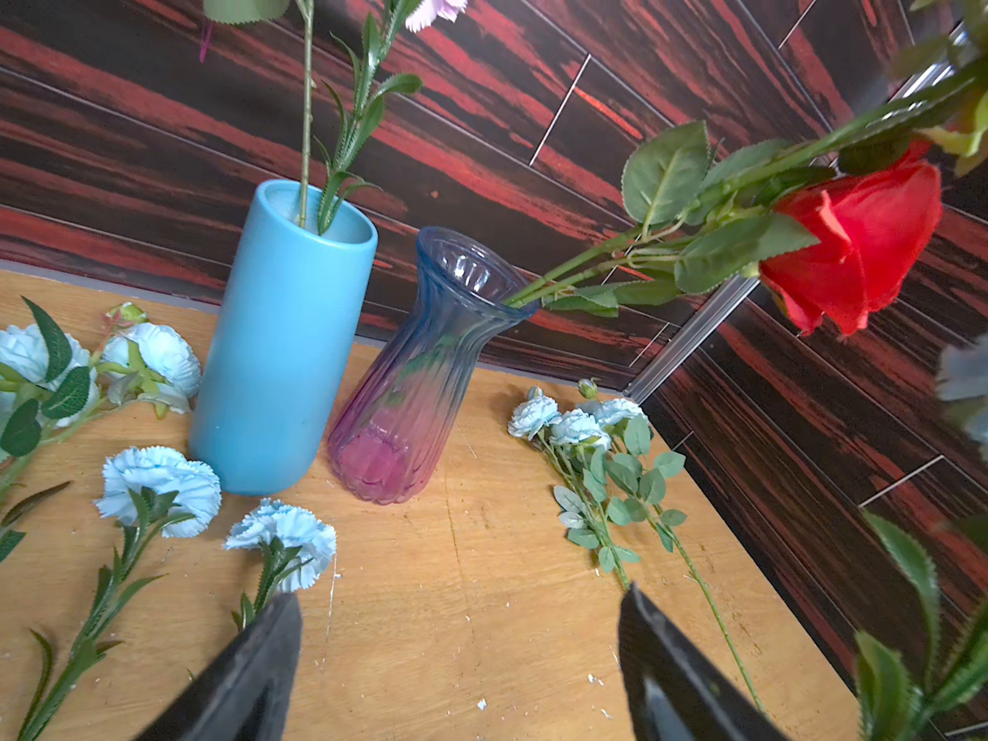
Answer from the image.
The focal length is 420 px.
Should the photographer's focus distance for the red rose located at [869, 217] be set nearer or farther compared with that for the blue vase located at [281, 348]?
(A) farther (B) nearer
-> (B)
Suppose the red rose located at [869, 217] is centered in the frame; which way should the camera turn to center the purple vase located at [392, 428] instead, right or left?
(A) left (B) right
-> (A)
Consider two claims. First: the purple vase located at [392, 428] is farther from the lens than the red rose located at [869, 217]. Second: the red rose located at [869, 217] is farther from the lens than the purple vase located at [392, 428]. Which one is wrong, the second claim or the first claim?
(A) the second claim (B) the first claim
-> (A)
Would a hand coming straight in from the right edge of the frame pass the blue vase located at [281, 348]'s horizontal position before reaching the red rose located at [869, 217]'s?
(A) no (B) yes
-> (A)
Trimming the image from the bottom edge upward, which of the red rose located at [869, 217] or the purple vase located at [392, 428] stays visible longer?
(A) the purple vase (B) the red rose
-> (B)
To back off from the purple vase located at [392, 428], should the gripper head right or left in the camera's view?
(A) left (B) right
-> (B)
